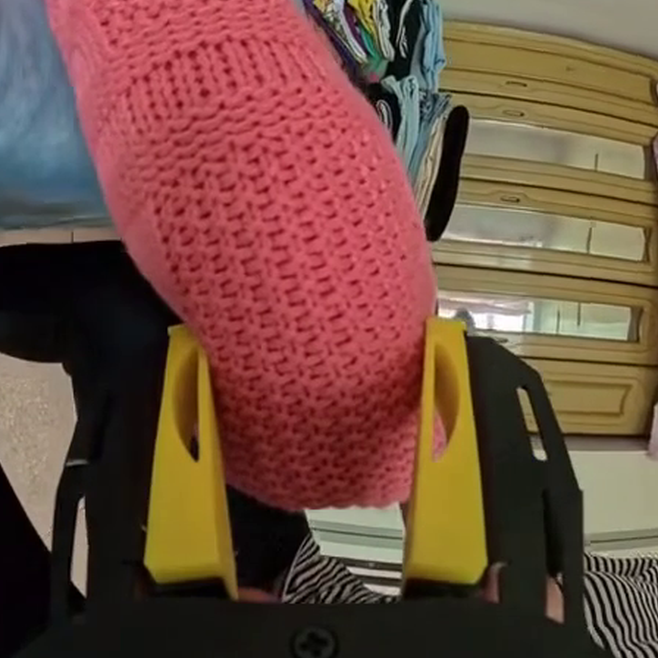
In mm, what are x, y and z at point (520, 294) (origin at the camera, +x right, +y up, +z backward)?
(896, 162, -1812)

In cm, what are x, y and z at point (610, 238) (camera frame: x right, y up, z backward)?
(134.5, 43.2, -168.6)

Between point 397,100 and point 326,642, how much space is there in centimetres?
110.8

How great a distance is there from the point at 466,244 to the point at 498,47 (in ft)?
3.12

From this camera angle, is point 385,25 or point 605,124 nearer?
point 385,25

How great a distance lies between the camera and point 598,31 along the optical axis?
139.5cm

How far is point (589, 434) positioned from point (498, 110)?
1.68 metres

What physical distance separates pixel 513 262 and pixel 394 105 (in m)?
1.10

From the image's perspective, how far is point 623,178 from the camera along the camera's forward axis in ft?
5.26

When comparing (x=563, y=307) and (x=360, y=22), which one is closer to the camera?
(x=360, y=22)

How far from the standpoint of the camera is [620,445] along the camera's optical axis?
5.960ft

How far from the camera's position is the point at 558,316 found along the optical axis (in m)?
1.80

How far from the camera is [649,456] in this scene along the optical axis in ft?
5.73

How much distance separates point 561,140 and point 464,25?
693mm

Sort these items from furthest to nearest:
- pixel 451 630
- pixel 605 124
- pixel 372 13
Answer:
pixel 605 124 → pixel 372 13 → pixel 451 630

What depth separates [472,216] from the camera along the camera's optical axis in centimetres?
177.5

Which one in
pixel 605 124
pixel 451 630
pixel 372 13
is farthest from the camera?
pixel 605 124

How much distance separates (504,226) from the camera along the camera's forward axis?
5.774 ft

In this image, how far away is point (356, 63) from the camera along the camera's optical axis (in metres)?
1.06

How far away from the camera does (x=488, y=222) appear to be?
176.8 centimetres

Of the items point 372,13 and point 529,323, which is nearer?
point 372,13

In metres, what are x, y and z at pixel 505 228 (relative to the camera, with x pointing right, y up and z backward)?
(0.809, 0.459, -1.760)

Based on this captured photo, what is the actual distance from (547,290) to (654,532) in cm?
174.1
